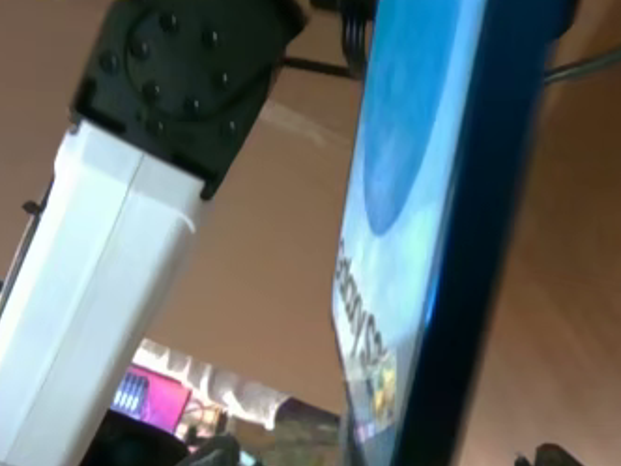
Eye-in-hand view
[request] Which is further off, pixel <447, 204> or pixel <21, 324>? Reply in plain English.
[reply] Pixel <21, 324> is more distant.
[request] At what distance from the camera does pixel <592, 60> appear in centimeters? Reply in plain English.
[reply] I'd estimate 69.3 centimeters.
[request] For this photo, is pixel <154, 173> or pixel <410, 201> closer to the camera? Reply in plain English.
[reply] Pixel <410, 201> is the nearer one.
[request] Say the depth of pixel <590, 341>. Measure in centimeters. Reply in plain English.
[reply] About 50.8 centimeters.
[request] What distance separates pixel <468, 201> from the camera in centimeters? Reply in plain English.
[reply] I'd say 6.0 centimeters.
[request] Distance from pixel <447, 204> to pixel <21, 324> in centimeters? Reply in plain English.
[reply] Approximately 25.2 centimeters.
